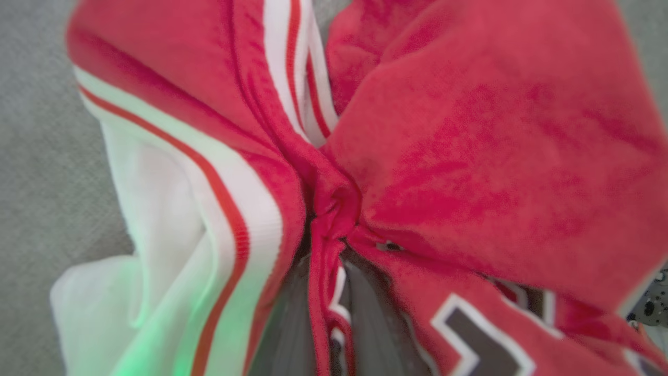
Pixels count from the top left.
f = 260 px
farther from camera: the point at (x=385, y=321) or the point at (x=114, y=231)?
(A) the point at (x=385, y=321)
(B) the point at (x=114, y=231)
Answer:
(B) the point at (x=114, y=231)
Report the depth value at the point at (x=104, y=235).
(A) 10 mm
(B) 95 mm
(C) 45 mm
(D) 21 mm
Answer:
(B) 95 mm
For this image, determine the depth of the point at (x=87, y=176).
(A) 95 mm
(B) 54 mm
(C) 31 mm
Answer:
(A) 95 mm
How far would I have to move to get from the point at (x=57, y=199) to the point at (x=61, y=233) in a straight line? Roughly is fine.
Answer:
13 mm
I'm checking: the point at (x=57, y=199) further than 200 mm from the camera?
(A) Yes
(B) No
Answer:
(B) No
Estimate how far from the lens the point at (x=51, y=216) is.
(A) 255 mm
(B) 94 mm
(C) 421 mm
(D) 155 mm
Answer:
(B) 94 mm
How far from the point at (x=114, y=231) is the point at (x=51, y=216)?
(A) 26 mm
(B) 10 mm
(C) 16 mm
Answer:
(A) 26 mm
